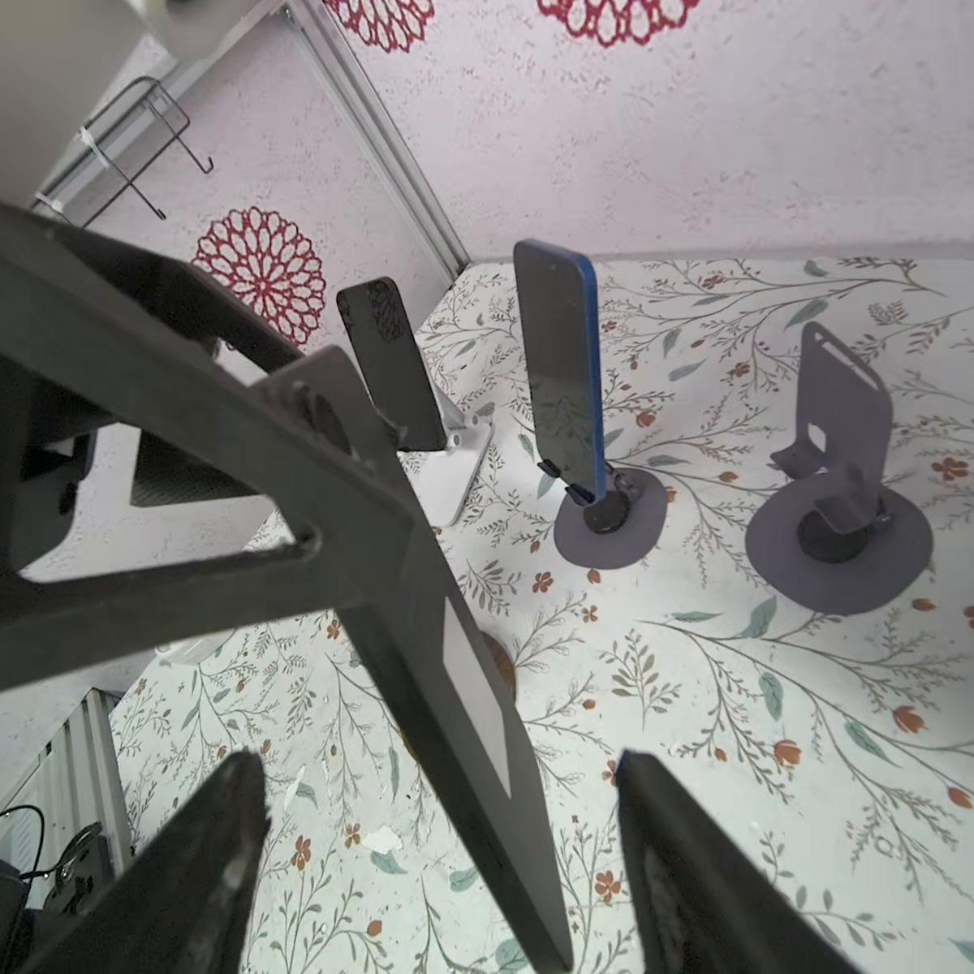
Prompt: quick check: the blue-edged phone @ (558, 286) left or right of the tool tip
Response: right

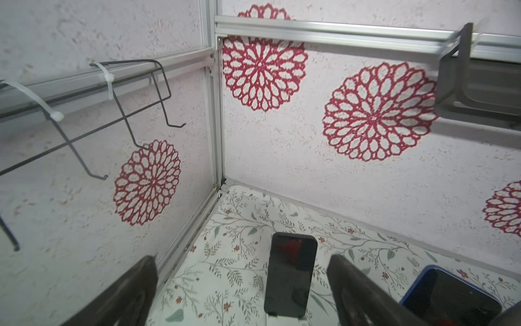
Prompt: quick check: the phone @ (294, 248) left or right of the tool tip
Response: right

